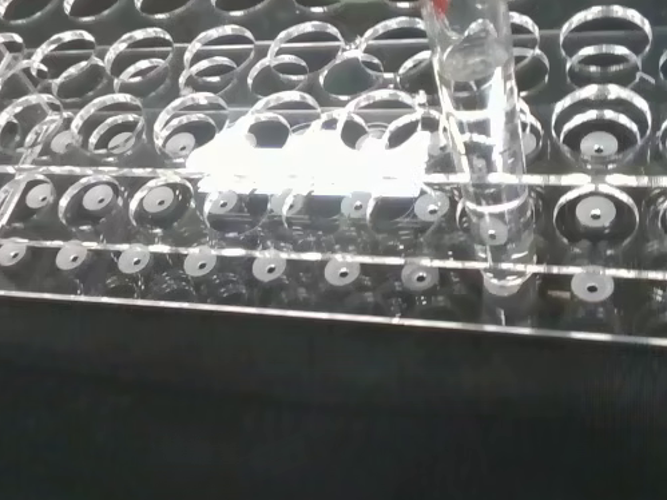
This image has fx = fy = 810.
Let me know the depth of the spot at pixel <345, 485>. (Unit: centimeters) I'd say 21 centimeters.
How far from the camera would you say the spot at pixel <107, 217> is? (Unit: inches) Approximately 10 inches.
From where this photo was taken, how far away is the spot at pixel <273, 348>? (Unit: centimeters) 24 centimeters or so.
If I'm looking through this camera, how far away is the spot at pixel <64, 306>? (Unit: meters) Roughly 0.27 meters.
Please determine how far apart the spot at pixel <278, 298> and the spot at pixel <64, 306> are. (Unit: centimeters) Straight line: 7 centimeters.
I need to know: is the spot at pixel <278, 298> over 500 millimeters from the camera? No
